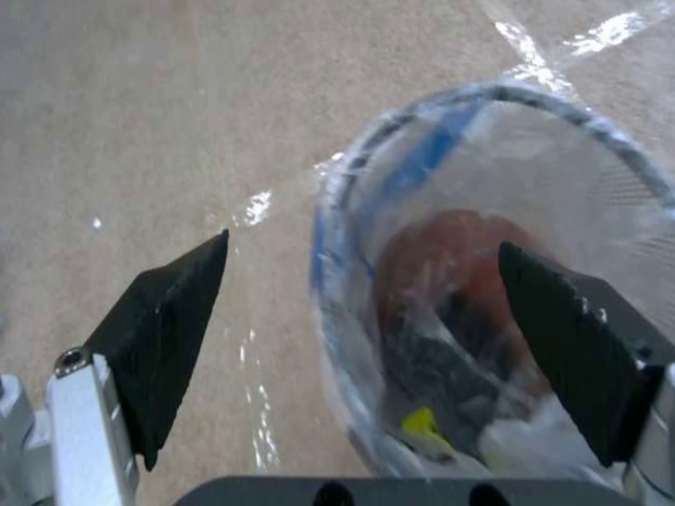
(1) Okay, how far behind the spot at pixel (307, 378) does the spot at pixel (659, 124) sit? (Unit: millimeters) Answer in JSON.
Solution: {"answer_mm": 72}
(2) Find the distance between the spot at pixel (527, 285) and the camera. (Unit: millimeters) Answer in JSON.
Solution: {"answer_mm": 119}
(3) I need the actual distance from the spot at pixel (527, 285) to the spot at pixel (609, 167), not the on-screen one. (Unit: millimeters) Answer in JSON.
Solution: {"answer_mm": 171}
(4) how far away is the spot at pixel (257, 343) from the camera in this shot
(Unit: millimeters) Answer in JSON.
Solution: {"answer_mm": 489}
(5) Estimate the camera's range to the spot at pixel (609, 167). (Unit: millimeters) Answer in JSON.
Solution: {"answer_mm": 232}
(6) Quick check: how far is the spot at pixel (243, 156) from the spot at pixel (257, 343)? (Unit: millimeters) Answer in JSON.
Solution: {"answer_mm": 265}
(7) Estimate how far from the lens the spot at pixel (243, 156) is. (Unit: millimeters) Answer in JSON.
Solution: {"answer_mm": 620}
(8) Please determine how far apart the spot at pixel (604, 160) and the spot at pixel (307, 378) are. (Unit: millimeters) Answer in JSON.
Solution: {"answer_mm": 361}
